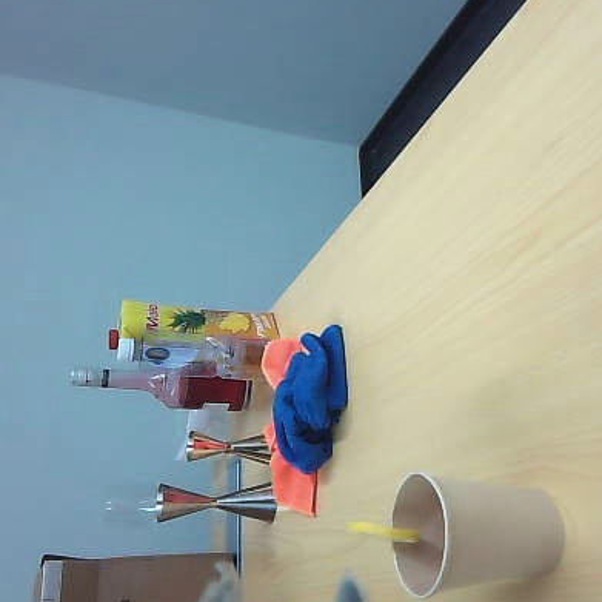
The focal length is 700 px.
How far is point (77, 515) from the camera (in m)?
1.873
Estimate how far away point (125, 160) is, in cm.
233.8
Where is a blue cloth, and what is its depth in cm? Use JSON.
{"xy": [311, 393], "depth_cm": 79.2}
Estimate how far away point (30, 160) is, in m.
2.178
